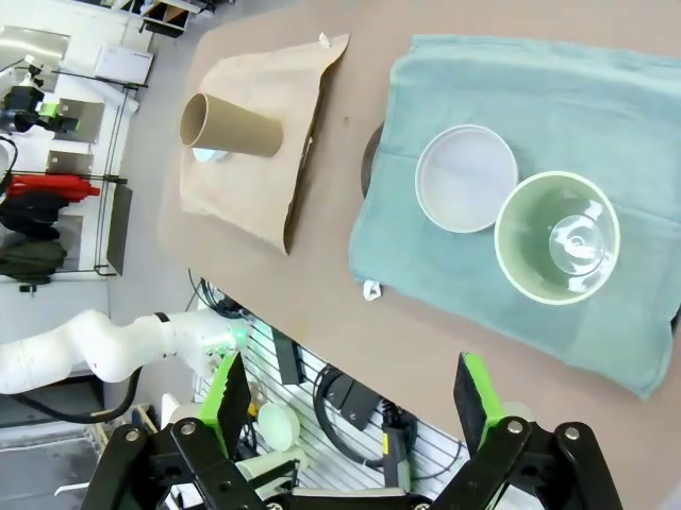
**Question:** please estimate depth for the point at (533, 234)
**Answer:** 31.4 centimeters

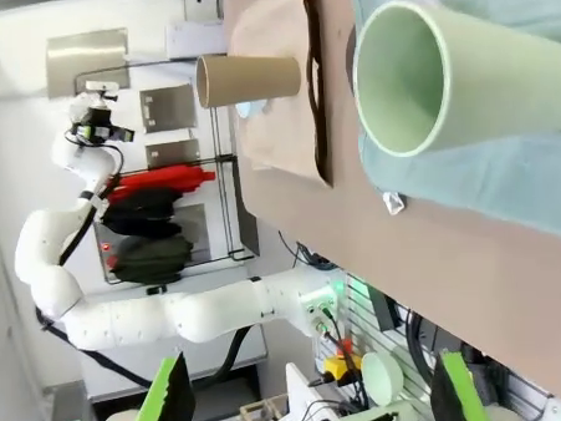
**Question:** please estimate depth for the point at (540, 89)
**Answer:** 22.5 centimeters

